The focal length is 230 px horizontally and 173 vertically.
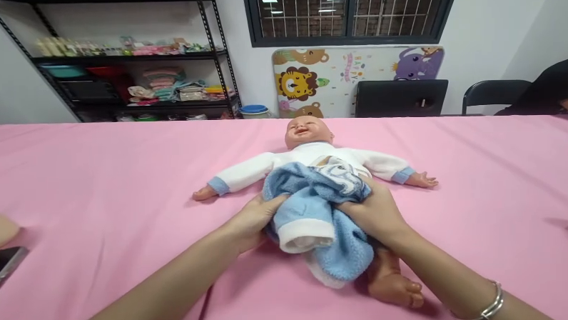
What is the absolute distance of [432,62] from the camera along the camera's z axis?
6.630 feet

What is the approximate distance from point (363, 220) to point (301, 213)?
7.2 cm

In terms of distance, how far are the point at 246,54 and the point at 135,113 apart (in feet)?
4.394

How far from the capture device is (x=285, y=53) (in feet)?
6.464

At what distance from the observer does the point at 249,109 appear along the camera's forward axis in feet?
7.190

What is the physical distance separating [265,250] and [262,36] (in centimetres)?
225.9

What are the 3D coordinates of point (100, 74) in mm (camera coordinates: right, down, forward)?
(-1532, -951, 2091)

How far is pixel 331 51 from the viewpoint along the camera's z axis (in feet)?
6.479

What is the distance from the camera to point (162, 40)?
2019 millimetres

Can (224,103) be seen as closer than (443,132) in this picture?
No

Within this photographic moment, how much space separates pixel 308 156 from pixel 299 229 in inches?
9.39

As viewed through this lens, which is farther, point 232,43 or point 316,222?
point 232,43

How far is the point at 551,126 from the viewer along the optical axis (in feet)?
2.100

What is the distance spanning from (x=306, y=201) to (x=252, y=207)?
8.0cm

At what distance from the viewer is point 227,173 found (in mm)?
429

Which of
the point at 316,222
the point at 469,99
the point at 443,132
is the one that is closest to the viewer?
the point at 316,222

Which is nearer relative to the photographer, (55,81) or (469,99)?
(469,99)

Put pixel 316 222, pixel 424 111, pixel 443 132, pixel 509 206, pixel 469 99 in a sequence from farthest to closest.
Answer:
1. pixel 424 111
2. pixel 469 99
3. pixel 443 132
4. pixel 509 206
5. pixel 316 222

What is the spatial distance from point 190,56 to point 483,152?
218.3 cm

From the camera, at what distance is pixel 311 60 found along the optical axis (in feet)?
6.463

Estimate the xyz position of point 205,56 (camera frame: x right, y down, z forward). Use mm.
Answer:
(-636, -1126, 1954)

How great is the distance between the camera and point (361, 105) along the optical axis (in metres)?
2.240

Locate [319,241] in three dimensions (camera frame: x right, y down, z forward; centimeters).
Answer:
(3.9, 11.7, 24.3)
